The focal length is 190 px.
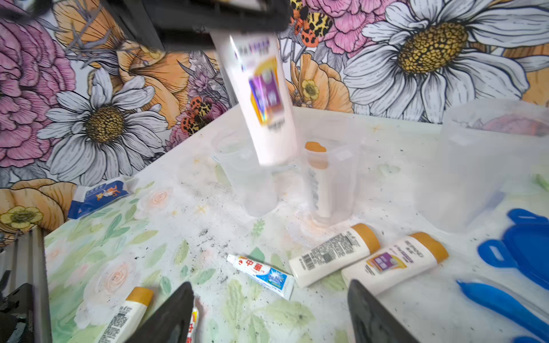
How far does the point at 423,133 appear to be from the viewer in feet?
1.296

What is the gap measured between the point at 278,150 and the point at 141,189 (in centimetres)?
50.4

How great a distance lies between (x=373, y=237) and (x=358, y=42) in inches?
16.51

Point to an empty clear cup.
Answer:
(249, 178)

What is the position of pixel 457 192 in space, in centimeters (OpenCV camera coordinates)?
(21.2, 1.4, 21.6)

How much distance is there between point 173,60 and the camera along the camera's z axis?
2.056ft

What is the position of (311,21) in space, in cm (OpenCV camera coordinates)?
(10.6, -37.1, 48.5)

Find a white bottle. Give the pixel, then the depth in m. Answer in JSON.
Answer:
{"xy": [261, 97], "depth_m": 0.131}

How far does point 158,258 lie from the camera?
340mm

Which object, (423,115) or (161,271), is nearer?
(161,271)

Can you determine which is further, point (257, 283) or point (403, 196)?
point (403, 196)

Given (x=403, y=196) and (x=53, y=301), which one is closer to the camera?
(x=403, y=196)

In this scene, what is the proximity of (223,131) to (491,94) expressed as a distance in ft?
2.044

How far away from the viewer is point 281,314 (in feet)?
0.780

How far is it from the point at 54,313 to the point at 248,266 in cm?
34.1

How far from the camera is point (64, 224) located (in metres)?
0.488

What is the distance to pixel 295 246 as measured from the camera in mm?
296

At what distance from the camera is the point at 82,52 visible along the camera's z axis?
0.475 meters

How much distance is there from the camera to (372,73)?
0.464 metres
